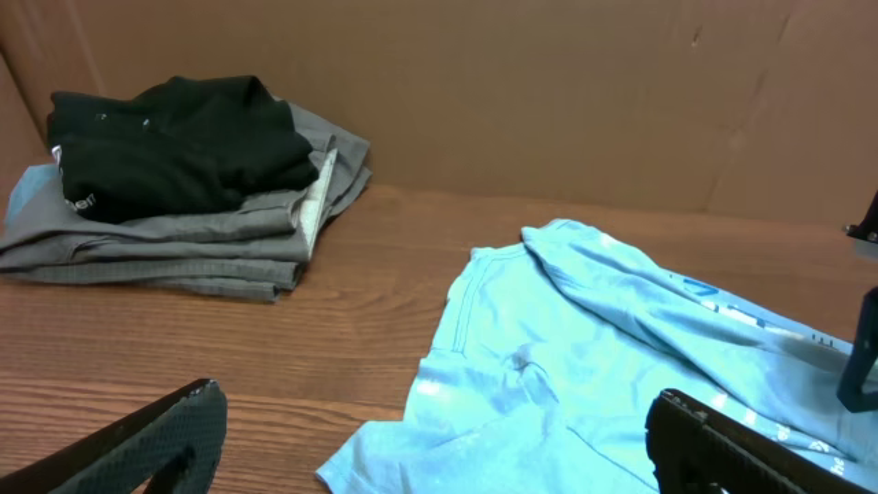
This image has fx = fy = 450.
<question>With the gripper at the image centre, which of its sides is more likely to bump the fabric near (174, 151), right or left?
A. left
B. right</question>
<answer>A. left</answer>
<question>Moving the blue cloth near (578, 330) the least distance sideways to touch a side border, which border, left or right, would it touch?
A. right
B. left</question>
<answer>A. right</answer>
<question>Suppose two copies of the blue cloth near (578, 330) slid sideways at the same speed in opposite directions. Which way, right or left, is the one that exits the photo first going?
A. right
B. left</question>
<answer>A. right</answer>
